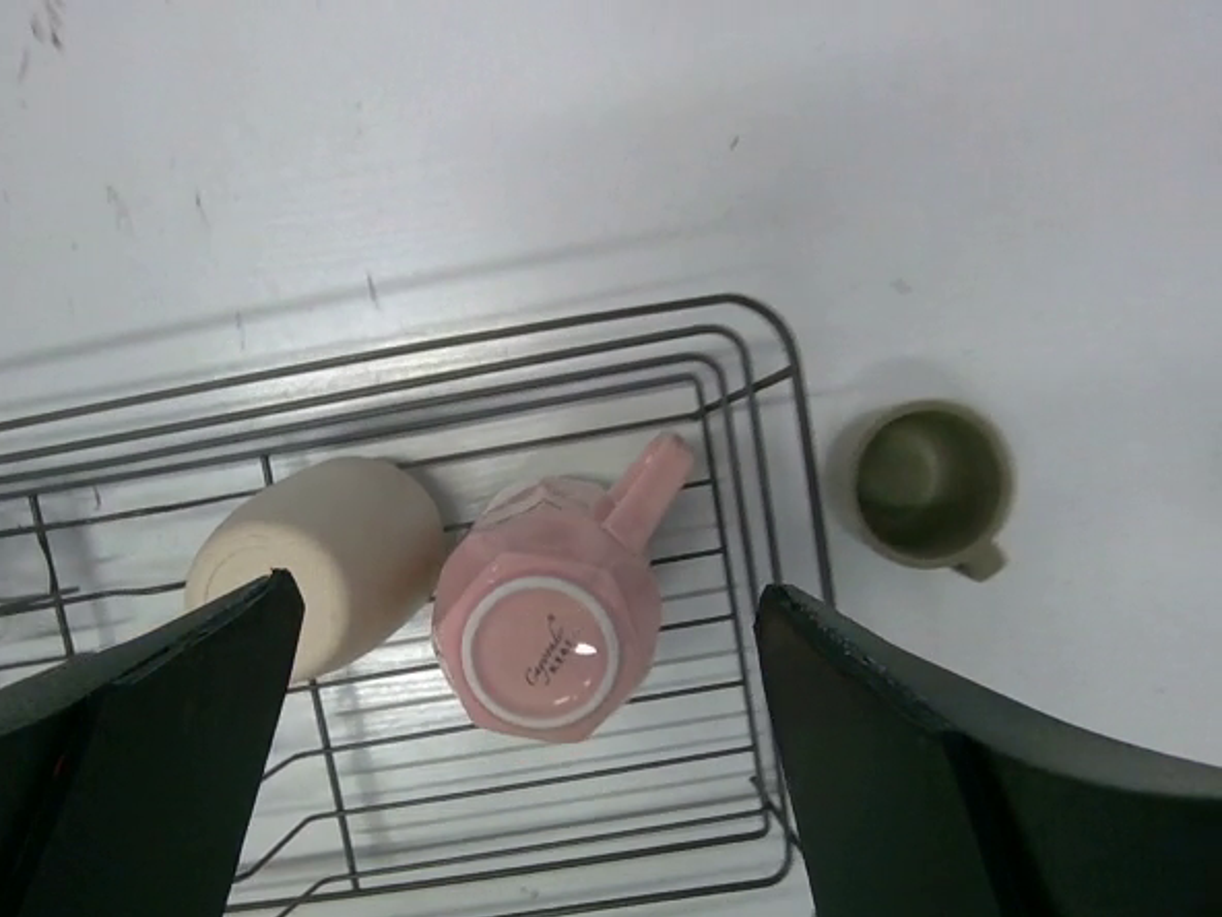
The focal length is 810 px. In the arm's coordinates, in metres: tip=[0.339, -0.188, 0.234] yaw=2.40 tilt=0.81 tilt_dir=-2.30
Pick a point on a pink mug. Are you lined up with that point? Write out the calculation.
Pink mug: at (550, 604)
Where the gripper would land, going straight down: (545, 535)
Offset right in the picture ≈ 0.001 m
Offset up in the picture ≈ -0.019 m
Picture right, in the arm's axes = (cos(yaw), sin(yaw)) = (cos(2.40), sin(2.40)) = (-0.737, 0.675)
Picture up, in the arm's axes = (-sin(yaw), cos(yaw)) = (-0.675, -0.737)
Move = offset right * picture right + offset up * picture up = 0.001 * (-0.737, 0.675) + (-0.019) * (-0.675, -0.737) = (0.012, 0.015) m
Goal = tip + move = (0.339, -0.188) + (0.012, 0.015) = (0.351, -0.173) m
Distance to move = sqrt(0.012^2 + 0.015^2) = 0.019 m
Lined up (within 0.02 m)? 0.019 < 0.02, so yes
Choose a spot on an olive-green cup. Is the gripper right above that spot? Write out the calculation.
Olive-green cup: at (921, 473)
Where the gripper would land, going straight down: (545, 535)
Offset right in the picture ≈ 0.161 m
Offset up in the picture ≈ 0.017 m
Picture right, in the arm's axes = (cos(yaw), sin(yaw)) = (cos(2.40), sin(2.40)) = (-0.737, 0.675)
Picture up, in the arm's axes = (-sin(yaw), cos(yaw)) = (-0.675, -0.737)
Move = offset right * picture right + offset up * picture up = 0.161 * (-0.737, 0.675) + 0.017 * (-0.675, -0.737) = (-0.130, 0.096) m
Goal = tip + move = (0.339, -0.188) + (-0.130, 0.096) = (0.209, -0.092) m
Distance to move = sqrt((-0.130)^2 + 0.096^2) = 0.162 m
Lined up (within 0.02 m)? 0.162 >= 0.02, so no
